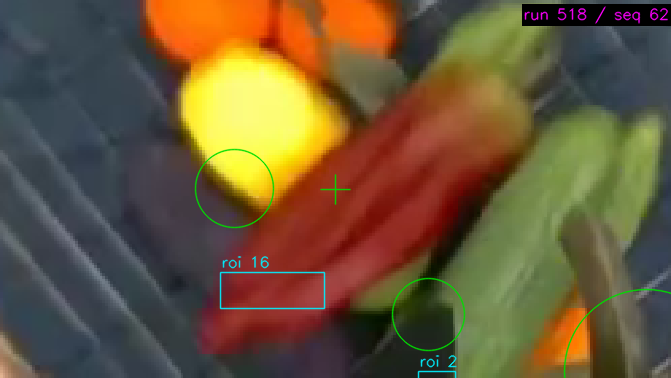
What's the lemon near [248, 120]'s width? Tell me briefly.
49 mm wide.
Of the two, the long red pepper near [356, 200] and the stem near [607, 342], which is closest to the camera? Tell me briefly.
It's the stem.
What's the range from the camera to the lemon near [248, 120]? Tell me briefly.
296 mm from the camera.
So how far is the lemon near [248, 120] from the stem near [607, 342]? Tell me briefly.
It's about 231 mm.
